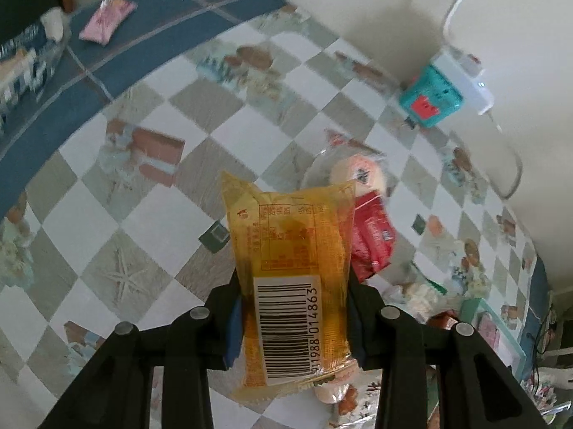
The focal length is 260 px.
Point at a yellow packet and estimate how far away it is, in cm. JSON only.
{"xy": [291, 241], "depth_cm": 9.6}
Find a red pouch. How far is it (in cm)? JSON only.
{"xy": [372, 230], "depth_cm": 21.9}
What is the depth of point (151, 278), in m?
0.181
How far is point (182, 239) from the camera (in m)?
0.201
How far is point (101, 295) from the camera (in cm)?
15.9
